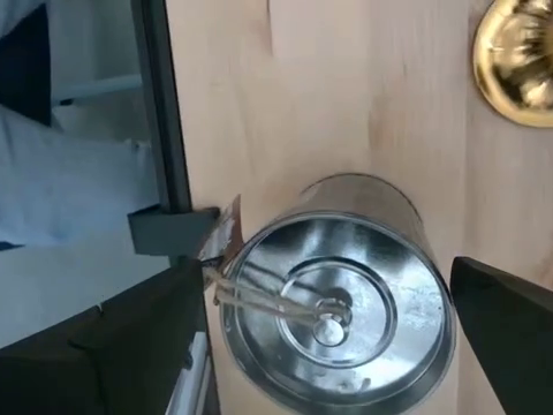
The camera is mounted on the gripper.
Q: How much should the claw move across and up or down to aim at the silver tin can at (x=326, y=306)? Answer in a sentence.
A: Move 1 millimeter left and 11 millimeters down to align with the silver tin can at (x=326, y=306).
